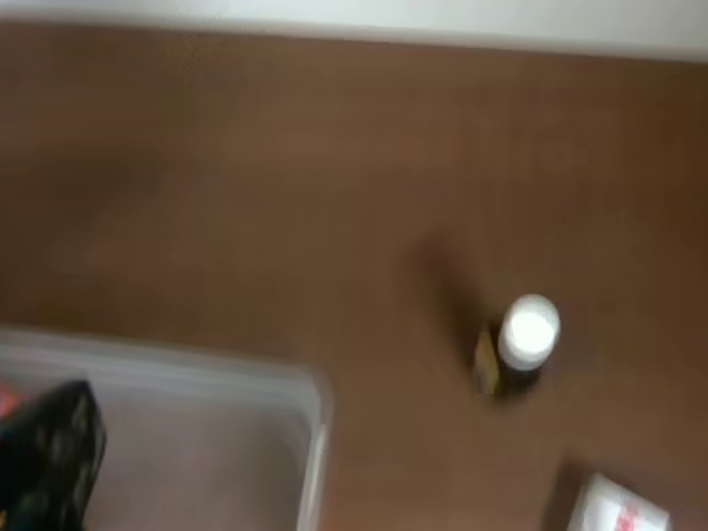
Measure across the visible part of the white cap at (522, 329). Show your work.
True size ≈ 3.1 cm
Opposite edges: (505, 324), (555, 341)
Size in the image = √((555 - 505)² + (341 - 324)²) = 53 px
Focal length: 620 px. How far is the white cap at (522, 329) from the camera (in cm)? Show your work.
Depth = focal length · true size / size in the image = 620 · 3.1 / 53 = 36.3 cm
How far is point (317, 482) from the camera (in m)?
0.401
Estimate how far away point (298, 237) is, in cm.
50.6
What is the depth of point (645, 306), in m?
0.496
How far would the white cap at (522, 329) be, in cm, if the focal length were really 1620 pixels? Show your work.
Depth = focal length · true size / size in the image = 1620 · 3.1 / 53 = 94.8 cm
